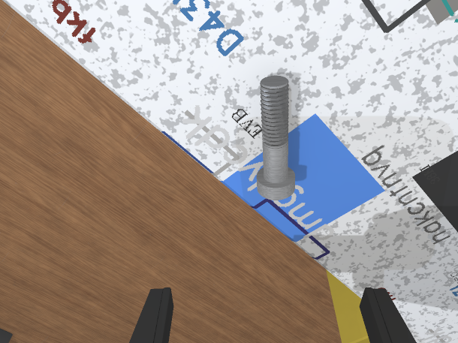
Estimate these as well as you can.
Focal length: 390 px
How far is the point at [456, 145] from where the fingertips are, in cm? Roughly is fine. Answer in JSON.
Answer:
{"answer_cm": 8}
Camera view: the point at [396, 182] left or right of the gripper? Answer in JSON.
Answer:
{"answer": "right"}
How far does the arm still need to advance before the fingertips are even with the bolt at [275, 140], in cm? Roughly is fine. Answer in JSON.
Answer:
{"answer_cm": 2}
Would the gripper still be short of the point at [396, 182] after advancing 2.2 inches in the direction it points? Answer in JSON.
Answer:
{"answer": false}
